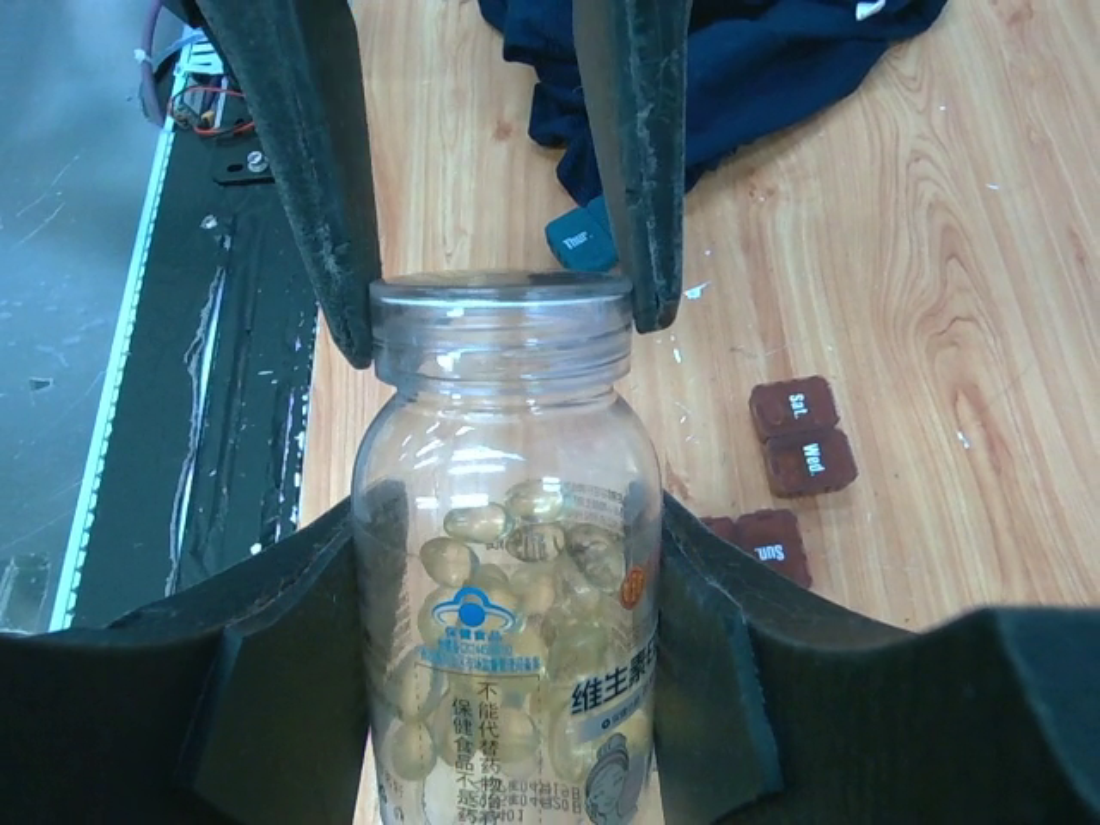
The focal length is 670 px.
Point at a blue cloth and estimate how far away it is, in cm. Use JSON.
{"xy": [769, 61], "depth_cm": 38.7}
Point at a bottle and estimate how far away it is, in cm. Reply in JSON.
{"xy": [506, 490], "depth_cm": 8.6}
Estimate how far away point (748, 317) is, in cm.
37.8
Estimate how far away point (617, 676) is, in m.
0.096
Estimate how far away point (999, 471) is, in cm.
33.5
